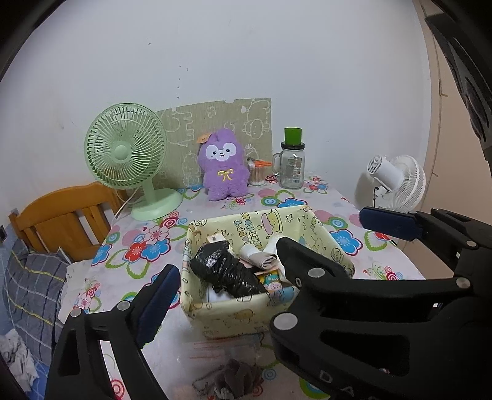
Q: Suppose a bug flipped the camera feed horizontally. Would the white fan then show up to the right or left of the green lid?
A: Left
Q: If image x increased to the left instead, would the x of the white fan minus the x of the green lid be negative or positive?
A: Negative
